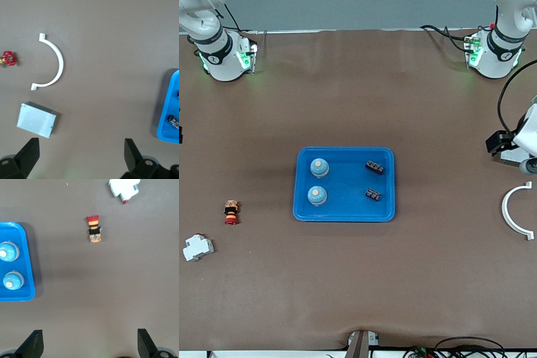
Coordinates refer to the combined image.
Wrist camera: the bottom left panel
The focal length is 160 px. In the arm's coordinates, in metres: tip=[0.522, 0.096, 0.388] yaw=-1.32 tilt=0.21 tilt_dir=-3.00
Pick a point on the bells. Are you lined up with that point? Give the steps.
Bells: at (7, 251)
Spot straight below the gripper: (98, 253)
Offset right in the picture ≈ -0.279 m
Offset up in the picture ≈ 0.021 m
Picture right, in the arm's axes = (cos(yaw), sin(yaw)) = (cos(-1.32), sin(-1.32)) = (0.248, -0.969)
Picture up, in the arm's axes = (-sin(yaw), cos(yaw)) = (0.969, 0.248)
Move = offset right · picture right + offset up · picture up = -0.279 · (0.248, -0.969) + 0.021 · (0.969, 0.248) = (-0.049, 0.276) m
Target = tip + move = (0.522, 0.096) + (-0.049, 0.276) = (0.473, 0.372) m
Length of the move = √((-0.049)² + 0.276²) = 0.280 m
Lined up (within 0.02 m)? 0.280 ≥ 0.02, so no
